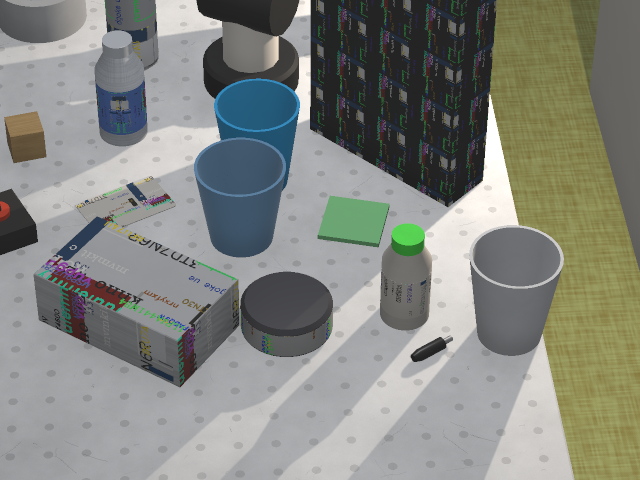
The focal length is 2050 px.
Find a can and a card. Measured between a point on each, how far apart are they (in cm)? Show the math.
Can: at (286, 314), depth: about 185.5 cm
Card: at (128, 203), depth: about 202.0 cm
Gap across the image: about 19.0 cm
Depth gap = 202.0 - 185.5 = 16.5 cm
Total distance = sqrt(gap across the image^2 + depth gap^2) = sqrt(19.0^2 + 16.5^2) = 25.2 cm
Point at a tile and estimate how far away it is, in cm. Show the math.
Position in the image: (353, 221)
Edge pixels: (323, 217), (384, 225)
Size in pixels = sqrt((384 - 323)^2 + (225 - 217)^2) = 62 px
True size: about 6.0 cm
Distance = focal length * true size / size in pixels = 2050 * 6.0 / 62 = 198.4 cm
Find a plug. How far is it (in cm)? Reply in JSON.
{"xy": [430, 349], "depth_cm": 185.7}
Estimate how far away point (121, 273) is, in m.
1.858
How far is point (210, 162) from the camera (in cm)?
195.5
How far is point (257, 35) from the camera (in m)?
2.093
